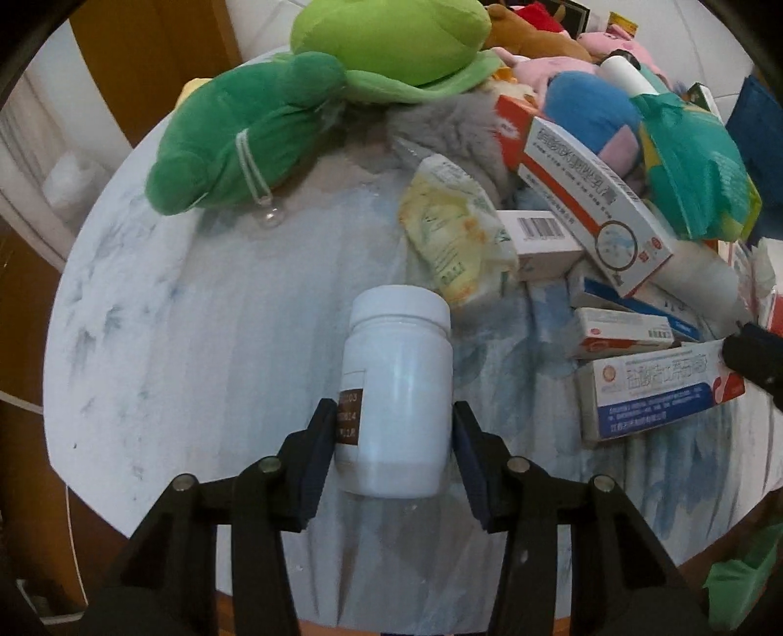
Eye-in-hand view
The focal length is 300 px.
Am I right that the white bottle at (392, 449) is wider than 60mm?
no
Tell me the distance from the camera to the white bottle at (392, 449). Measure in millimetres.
84mm
